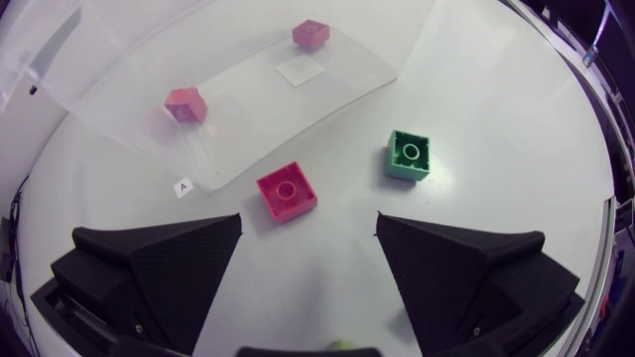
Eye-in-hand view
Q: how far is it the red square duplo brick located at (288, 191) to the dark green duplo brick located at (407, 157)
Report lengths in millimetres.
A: Close to 91 mm.
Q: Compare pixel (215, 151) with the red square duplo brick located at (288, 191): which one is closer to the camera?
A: The red square duplo brick located at (288, 191) is closest.
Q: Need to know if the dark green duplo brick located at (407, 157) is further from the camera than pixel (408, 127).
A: No.
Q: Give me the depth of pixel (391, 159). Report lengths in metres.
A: About 0.156 m from the camera.
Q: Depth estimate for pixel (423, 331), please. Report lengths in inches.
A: I'd say 2.2 in.
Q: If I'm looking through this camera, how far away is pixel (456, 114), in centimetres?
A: I'd say 19.7 cm.
